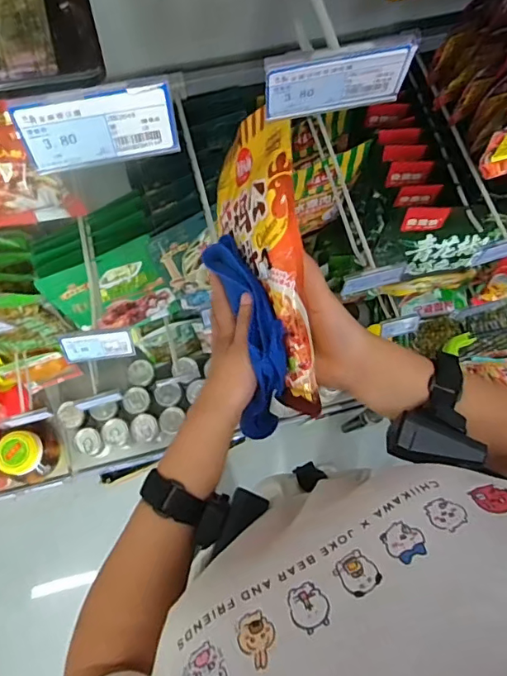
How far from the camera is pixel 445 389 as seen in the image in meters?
0.414

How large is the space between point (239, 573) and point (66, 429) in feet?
3.436

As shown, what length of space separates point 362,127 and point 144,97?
2.013ft

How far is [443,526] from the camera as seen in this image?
0.259 metres

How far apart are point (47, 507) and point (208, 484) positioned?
3.803 ft

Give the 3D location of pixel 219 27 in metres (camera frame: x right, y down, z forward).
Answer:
(-0.046, -0.417, 0.673)

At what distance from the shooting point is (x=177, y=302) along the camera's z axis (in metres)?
0.860

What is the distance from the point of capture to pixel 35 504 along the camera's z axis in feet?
4.486

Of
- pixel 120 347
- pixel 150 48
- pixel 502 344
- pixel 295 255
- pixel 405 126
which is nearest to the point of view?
pixel 295 255

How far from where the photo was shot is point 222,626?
0.257 m

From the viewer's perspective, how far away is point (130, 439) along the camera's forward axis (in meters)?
1.181

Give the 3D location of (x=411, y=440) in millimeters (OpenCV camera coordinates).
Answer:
(120, 78, 380)

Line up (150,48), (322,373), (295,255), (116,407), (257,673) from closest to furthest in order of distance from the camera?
(257,673), (295,255), (322,373), (150,48), (116,407)

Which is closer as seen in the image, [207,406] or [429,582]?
[429,582]

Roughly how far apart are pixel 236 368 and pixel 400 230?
45.2cm

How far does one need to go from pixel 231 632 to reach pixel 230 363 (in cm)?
21.5

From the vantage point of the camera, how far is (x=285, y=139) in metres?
0.378

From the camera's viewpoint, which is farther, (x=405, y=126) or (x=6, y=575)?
(x=6, y=575)

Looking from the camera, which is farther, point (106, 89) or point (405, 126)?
point (405, 126)

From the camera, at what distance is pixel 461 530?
253mm

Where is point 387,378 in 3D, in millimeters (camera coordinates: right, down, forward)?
(111, 33, 415)

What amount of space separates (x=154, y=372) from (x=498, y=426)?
36.37 inches

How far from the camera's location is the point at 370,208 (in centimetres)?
84.3
